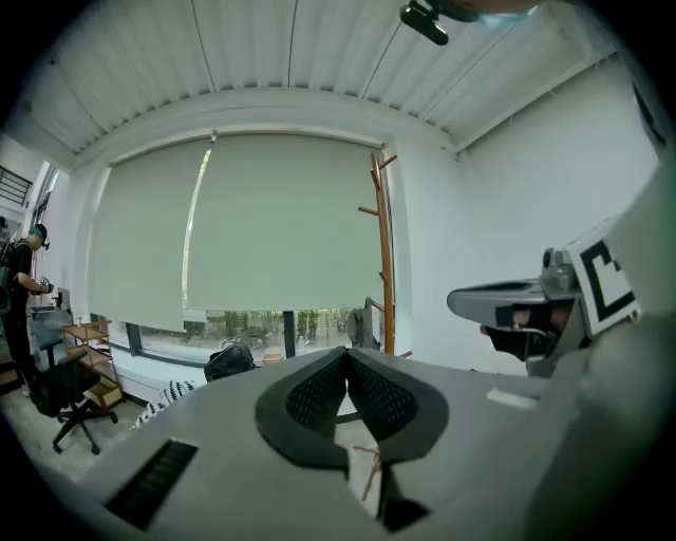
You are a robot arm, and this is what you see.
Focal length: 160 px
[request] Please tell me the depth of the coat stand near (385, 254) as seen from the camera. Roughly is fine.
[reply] It's 24 in away.
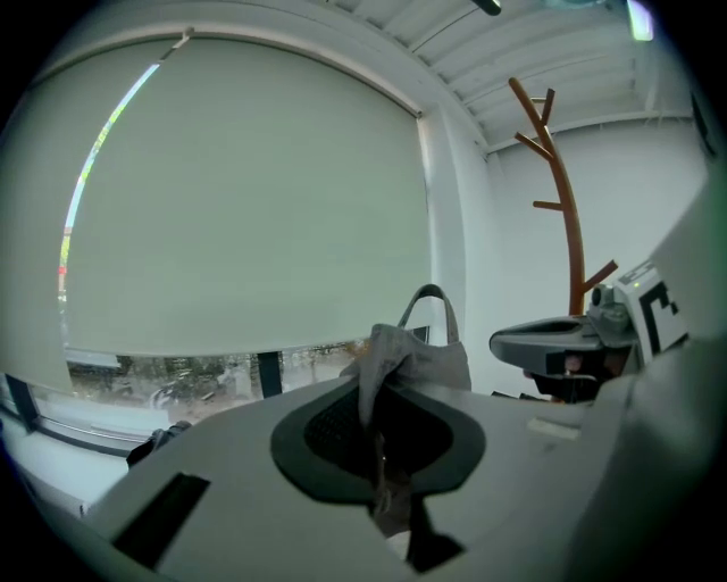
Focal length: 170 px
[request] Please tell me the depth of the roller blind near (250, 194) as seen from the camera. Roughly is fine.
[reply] It's 19 in away.
